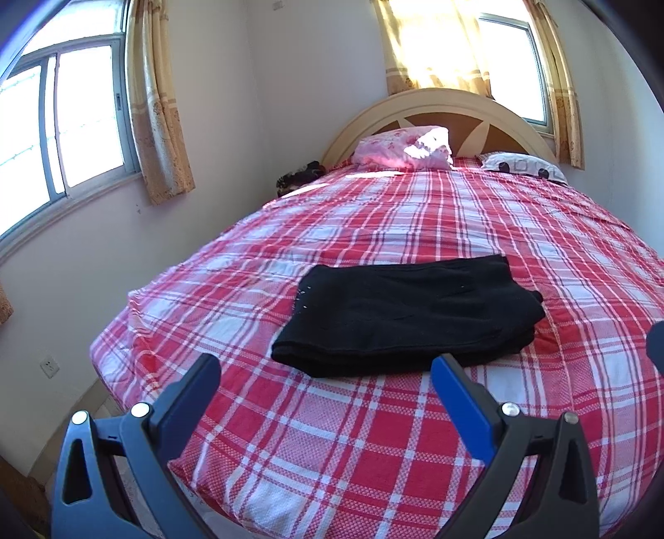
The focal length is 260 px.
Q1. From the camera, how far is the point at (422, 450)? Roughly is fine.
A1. It's 16 centimetres away.

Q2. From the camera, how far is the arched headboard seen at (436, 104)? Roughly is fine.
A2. It's 131 centimetres away.

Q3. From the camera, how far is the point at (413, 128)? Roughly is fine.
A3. It's 123 centimetres away.

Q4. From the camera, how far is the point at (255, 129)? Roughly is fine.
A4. It's 176 centimetres away.

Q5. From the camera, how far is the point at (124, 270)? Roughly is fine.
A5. It's 103 centimetres away.

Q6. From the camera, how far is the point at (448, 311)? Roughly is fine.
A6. It's 25 centimetres away.

